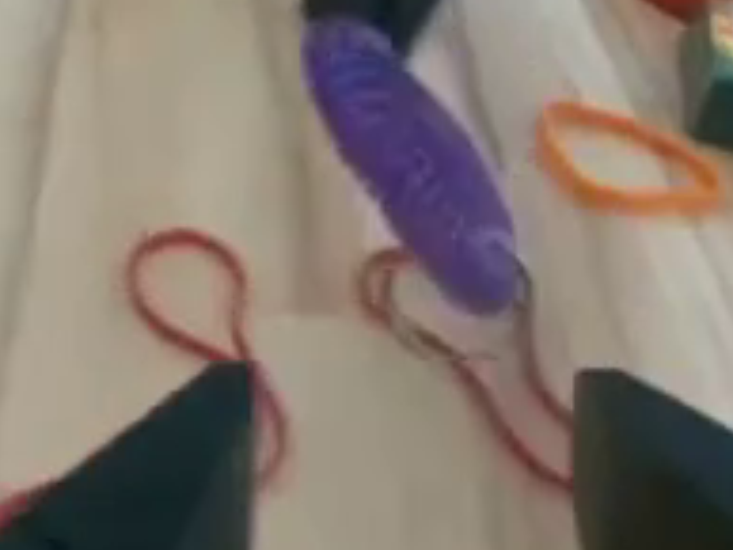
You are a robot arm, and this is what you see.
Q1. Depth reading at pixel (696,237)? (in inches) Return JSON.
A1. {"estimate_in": 15.8}

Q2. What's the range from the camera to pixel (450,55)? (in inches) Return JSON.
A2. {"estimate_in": 18.0}

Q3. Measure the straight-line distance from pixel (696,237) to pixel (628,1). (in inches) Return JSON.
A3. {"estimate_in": 6.5}

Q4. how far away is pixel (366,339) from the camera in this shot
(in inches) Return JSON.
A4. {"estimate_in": 13.0}

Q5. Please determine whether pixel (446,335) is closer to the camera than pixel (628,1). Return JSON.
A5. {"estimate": true}

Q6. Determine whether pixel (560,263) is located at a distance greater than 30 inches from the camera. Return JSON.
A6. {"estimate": false}

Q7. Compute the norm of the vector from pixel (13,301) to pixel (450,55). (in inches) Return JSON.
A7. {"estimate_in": 8.3}

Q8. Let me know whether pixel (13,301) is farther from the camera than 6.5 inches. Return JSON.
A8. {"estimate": true}

